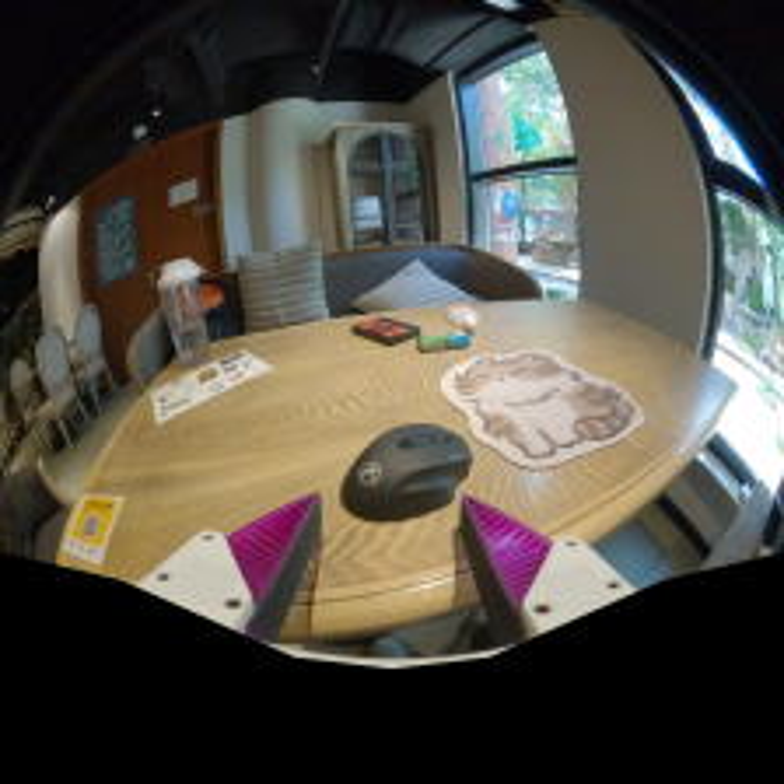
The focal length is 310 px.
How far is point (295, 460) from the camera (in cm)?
28.8
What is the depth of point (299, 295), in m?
1.368
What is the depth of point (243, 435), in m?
0.328
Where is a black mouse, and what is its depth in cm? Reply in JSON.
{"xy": [411, 470], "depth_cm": 22.2}
